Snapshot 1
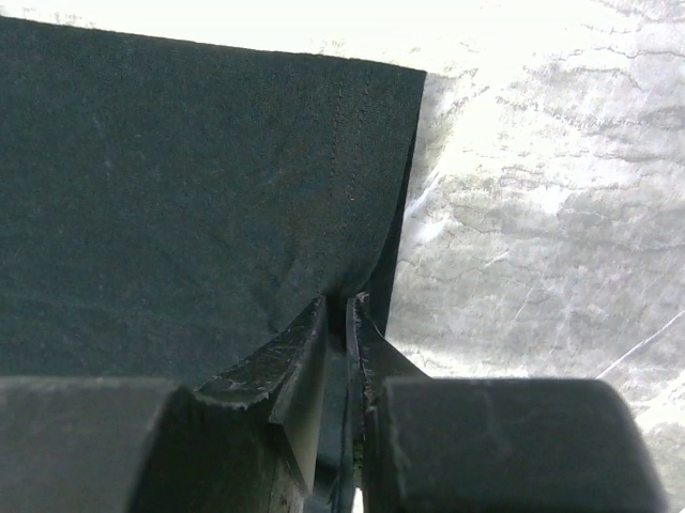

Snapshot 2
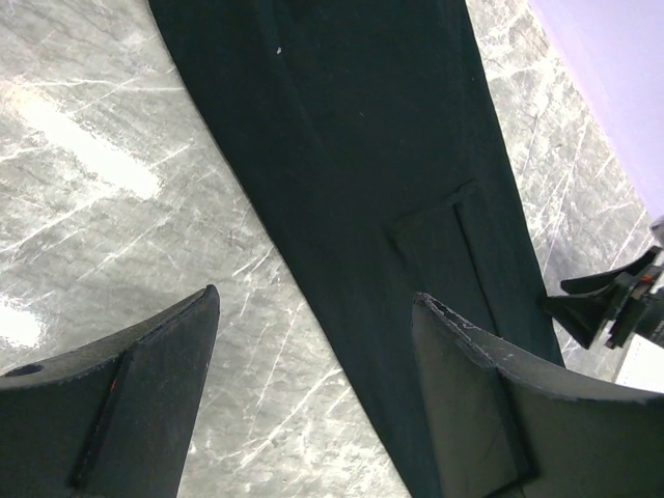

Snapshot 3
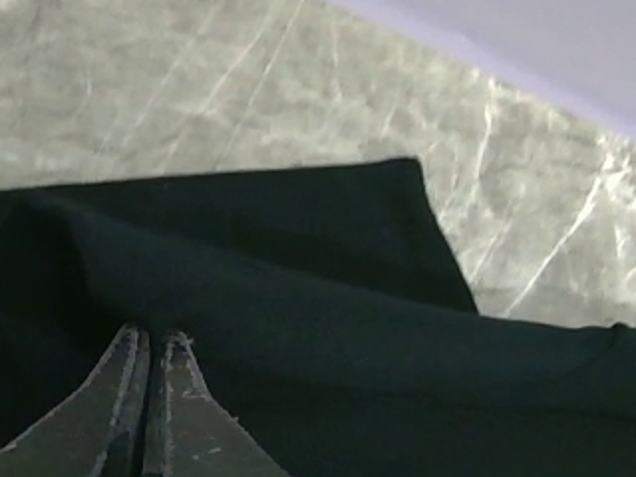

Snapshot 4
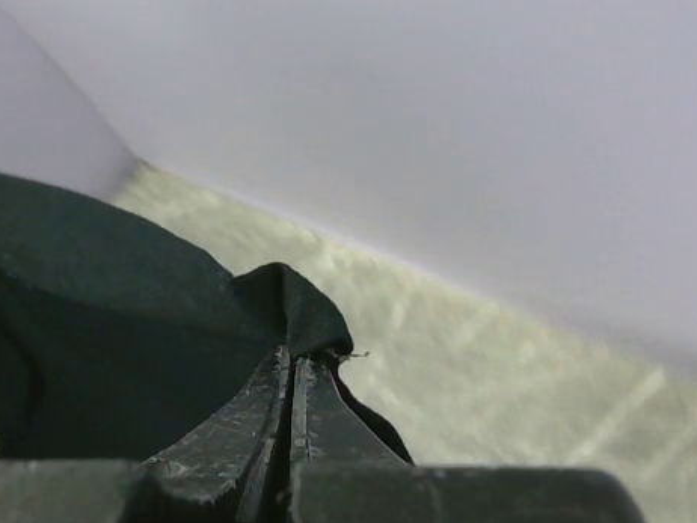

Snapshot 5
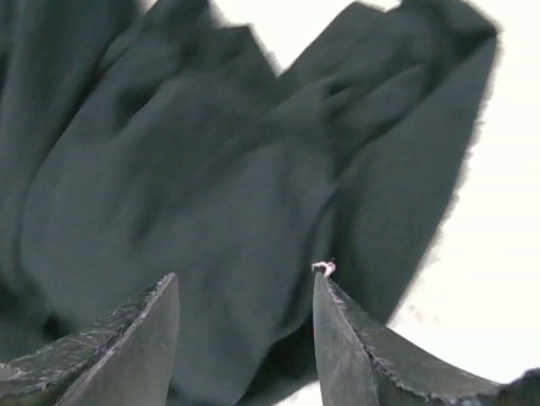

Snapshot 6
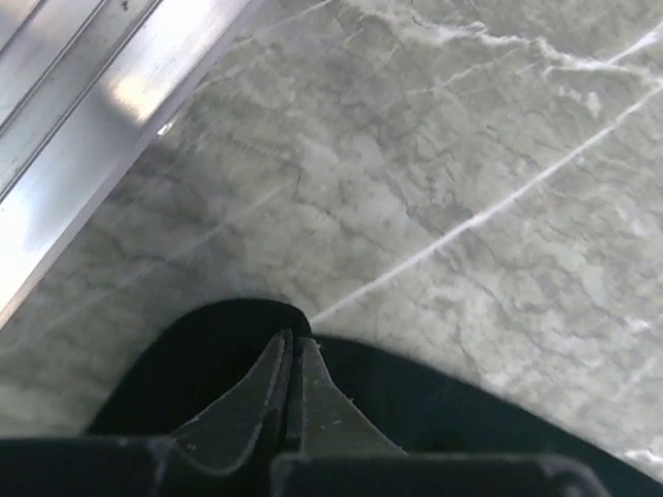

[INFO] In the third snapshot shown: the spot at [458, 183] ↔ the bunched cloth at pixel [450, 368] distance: 8.5 centimeters
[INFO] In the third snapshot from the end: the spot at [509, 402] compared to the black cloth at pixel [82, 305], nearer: The black cloth at pixel [82, 305]
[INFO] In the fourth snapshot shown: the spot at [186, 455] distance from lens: 7.9 centimeters
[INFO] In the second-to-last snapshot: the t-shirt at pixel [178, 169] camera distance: 22.4 centimeters
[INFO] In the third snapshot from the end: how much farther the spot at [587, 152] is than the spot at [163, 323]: 16.7 centimeters
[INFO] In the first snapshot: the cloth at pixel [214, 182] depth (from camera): 14.0 centimeters
